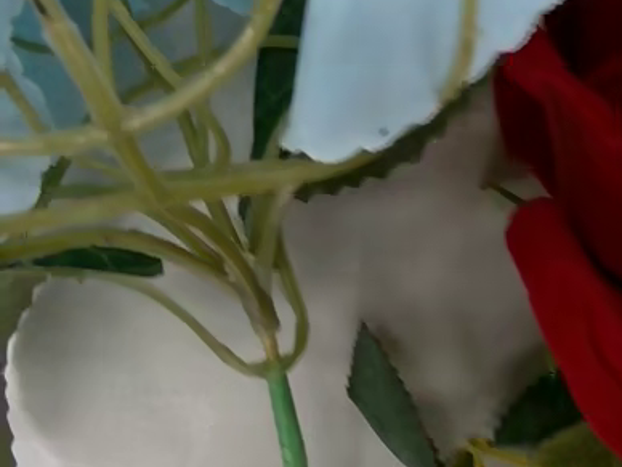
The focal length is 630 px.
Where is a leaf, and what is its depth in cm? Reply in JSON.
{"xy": [375, 387], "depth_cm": 14.9}
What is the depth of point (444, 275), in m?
0.15
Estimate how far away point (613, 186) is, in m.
0.08
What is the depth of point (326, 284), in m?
0.14
